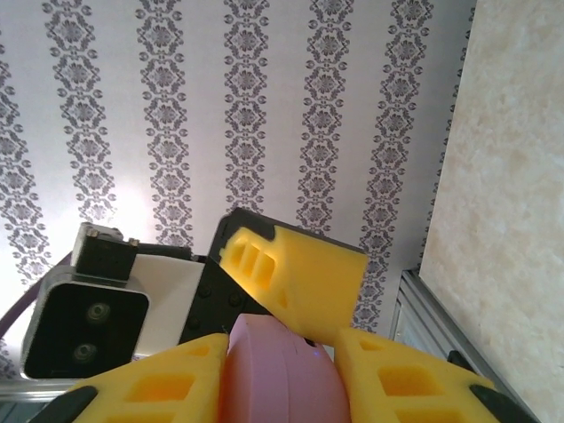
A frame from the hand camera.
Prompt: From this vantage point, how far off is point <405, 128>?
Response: 25.3 inches

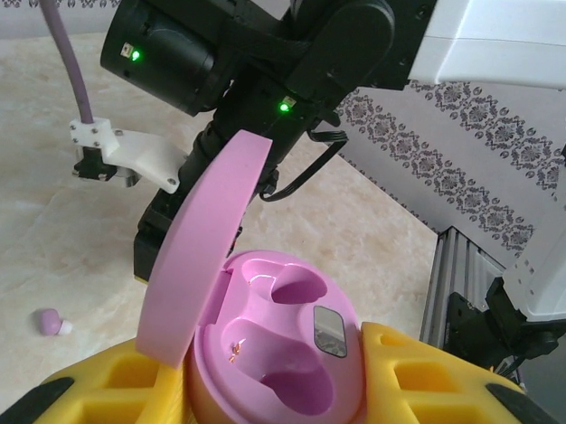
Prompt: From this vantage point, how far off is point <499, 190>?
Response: 27.3 inches

